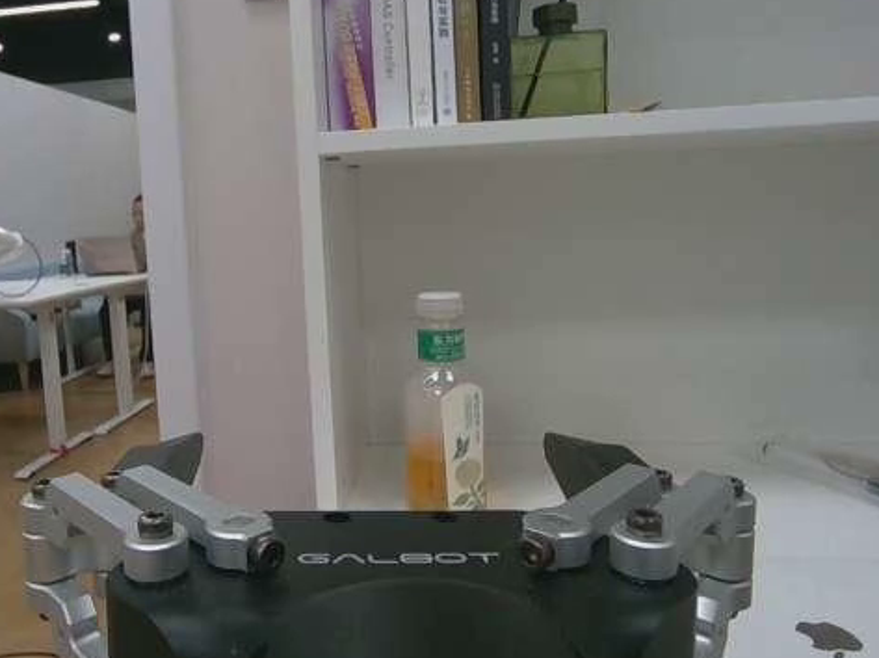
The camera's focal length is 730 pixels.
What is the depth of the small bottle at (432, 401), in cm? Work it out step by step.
True size ~ 6.6 cm
Endpoints: (405, 402), (481, 400)
Size in pixels = sqrt((481 - 405)**2 + (402 - 400)**2) = 76 px
Distance = focal length * true size / size in pixels = 730 * 6.6 / 76 = 63.4 cm
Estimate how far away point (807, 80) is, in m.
0.765
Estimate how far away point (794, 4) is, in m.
0.759
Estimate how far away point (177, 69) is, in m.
0.874
